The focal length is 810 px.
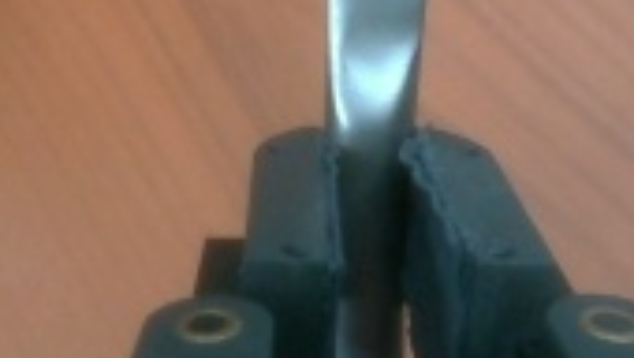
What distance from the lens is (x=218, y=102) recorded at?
0.210m

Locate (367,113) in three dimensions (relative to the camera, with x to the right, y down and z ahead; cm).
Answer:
(0.5, -0.7, 8.7)

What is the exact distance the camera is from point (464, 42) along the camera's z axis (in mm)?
198

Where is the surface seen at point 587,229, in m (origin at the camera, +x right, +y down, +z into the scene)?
(0.058, 0.011, 0.178)

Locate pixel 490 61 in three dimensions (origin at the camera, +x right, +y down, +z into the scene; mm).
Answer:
(41, -28, 195)

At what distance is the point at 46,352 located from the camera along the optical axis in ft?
0.660

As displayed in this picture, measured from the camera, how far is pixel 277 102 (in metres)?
0.205

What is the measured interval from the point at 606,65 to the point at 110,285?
13.0cm

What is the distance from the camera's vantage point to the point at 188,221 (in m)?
0.202

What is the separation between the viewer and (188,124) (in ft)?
0.689

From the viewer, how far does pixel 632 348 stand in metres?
0.065

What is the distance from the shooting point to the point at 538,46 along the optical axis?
0.193m

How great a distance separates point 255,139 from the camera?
204 mm
